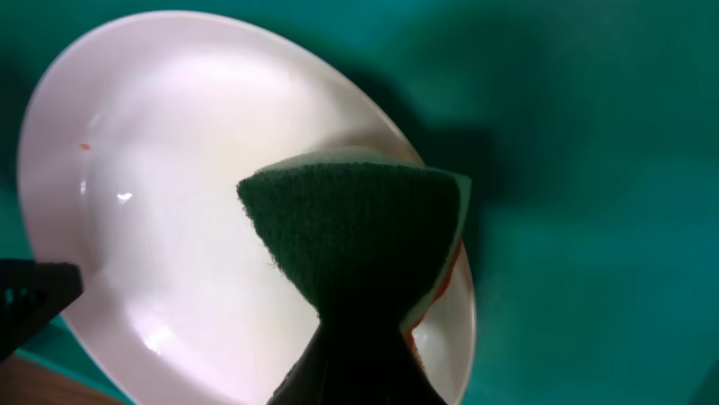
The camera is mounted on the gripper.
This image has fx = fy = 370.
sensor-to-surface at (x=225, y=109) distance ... 0.131 meters
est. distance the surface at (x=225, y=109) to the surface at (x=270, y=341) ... 0.103 meters
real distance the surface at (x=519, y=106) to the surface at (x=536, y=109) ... 0.005 meters
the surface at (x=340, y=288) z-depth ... 0.071 meters
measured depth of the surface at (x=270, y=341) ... 0.165 meters
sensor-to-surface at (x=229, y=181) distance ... 0.142 meters
